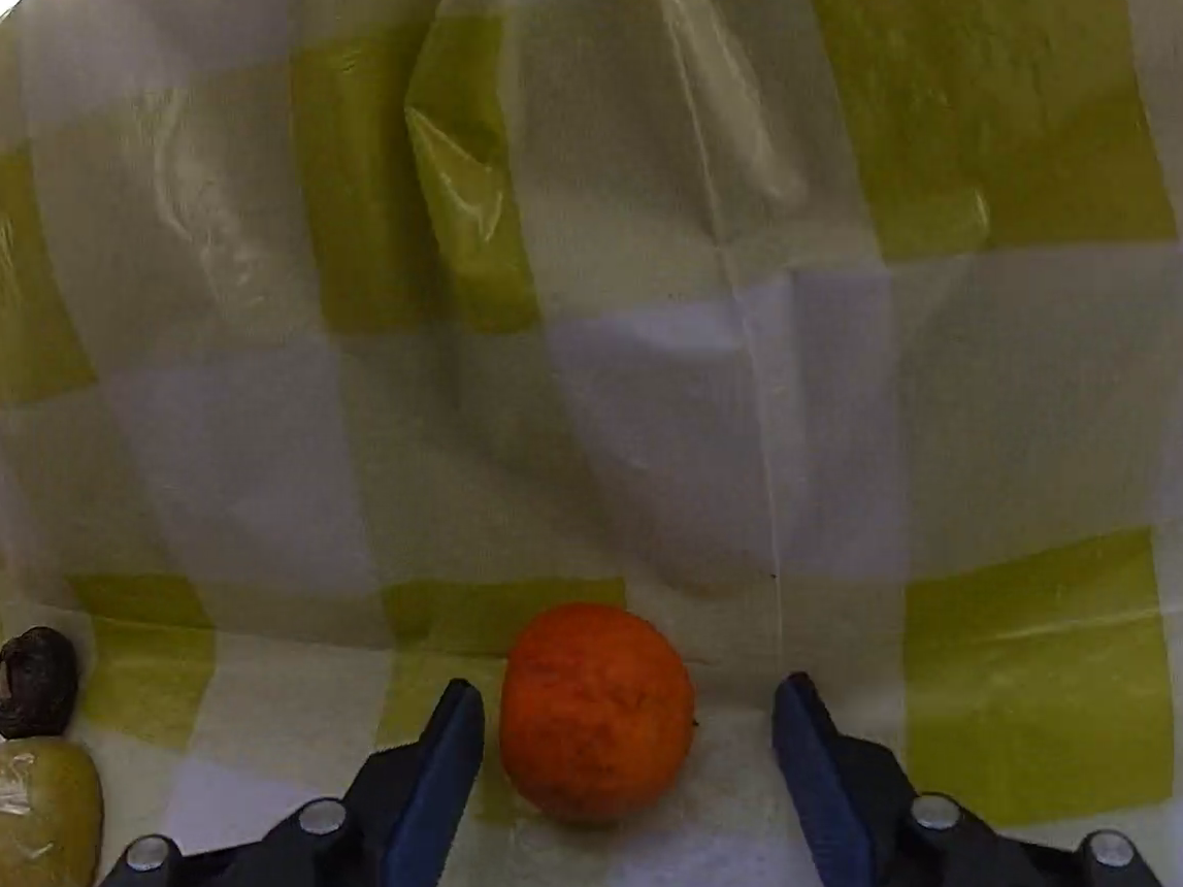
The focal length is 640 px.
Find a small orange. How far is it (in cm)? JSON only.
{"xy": [595, 692], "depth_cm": 10.2}
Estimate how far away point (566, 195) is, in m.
0.080
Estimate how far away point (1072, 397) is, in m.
0.085
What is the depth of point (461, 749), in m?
0.097
